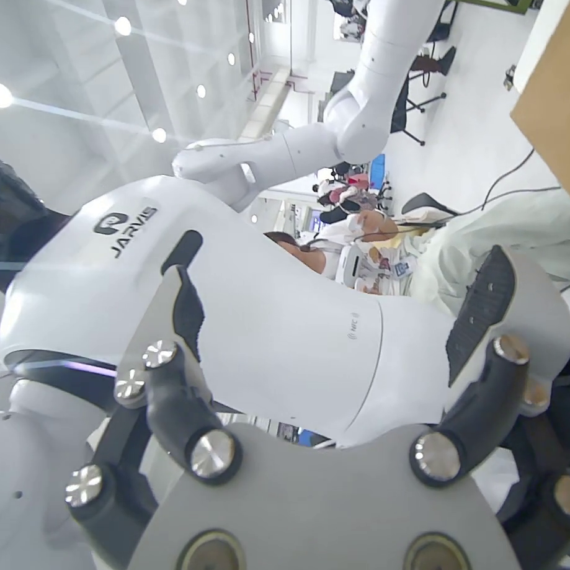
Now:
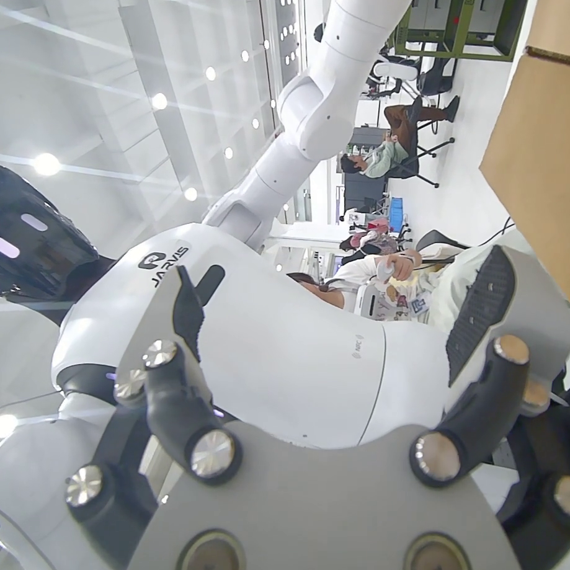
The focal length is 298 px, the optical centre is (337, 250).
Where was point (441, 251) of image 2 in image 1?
[427, 214]
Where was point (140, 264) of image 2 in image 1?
[96, 227]
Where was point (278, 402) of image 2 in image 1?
[265, 385]
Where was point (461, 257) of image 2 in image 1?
[450, 225]
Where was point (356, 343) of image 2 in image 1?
[352, 323]
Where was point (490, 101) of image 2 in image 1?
[489, 56]
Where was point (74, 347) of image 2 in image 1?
[22, 327]
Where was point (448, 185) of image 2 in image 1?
[434, 144]
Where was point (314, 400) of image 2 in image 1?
[304, 383]
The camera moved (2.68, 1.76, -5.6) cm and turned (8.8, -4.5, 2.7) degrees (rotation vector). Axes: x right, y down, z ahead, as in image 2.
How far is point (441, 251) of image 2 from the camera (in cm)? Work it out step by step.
Same point in image 1: (427, 214)
Lens distortion: small
With the camera's turn undone = (427, 214) rotated by (-8.8, 4.5, -2.7) degrees = (452, 255)
Disparity in x = 452 - 441 = 11 px
Pixels from centre = 452 - 337 = 115 px
Depth = (focal length * move right - pixels from centre * move ahead) / disparity = (298 * 2.68 - 115 * (-5.6)) / 11 = (798.64 - (-644)) / 11 = 1442.64 / 11 = 131.1 cm
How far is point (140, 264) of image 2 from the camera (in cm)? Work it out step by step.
Same point in image 1: (96, 227)
Lens distortion: too large to triangulate
Estimated depth ≈ 38.1 cm
